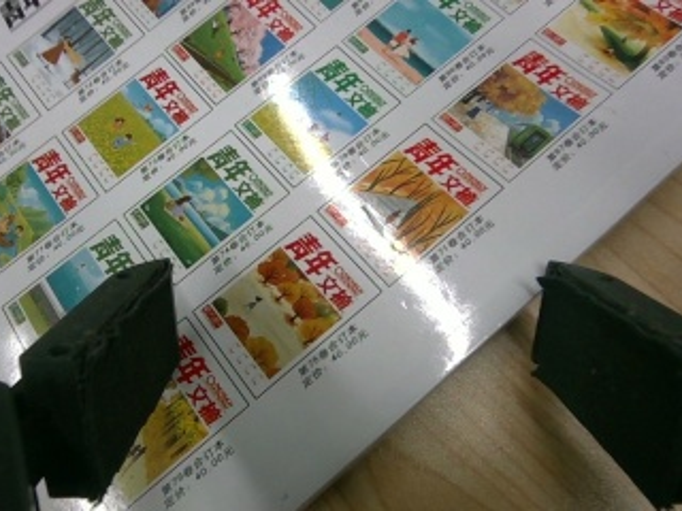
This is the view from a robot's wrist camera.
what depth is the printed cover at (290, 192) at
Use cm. 10.4
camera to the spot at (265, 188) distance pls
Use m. 0.106
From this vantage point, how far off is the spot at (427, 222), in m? 0.099
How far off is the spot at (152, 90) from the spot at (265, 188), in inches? 2.0
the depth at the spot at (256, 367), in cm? 9.3
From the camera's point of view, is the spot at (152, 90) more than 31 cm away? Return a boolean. False
